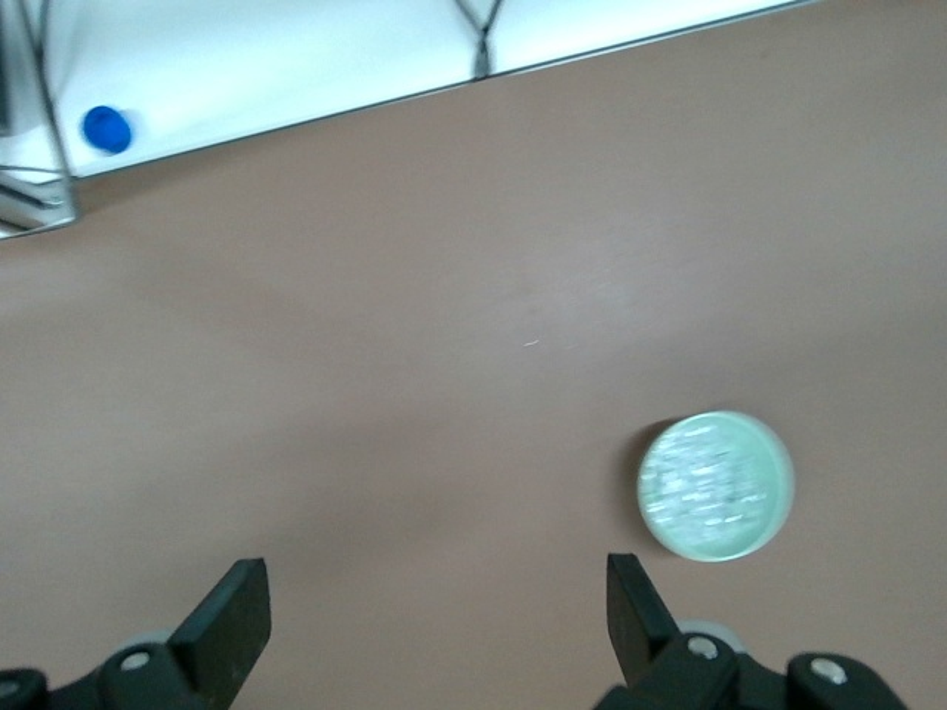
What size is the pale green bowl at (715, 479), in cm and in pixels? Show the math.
Physical span ≈ 13.7 cm
Edges: (638, 486), (792, 486)
Apparent span = 792 − 638 = 154 px
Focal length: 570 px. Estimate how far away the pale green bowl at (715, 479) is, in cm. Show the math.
Depth = focal length × physical span ÷ apparent span = 570 × 13.7 ÷ 154 = 50.7 cm
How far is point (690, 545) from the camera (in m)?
0.539
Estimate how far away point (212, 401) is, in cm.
55.2
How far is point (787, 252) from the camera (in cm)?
57.5
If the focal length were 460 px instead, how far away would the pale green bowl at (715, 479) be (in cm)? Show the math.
Depth = focal length × physical span ÷ apparent span = 460 × 13.7 ÷ 154 = 40.9 cm
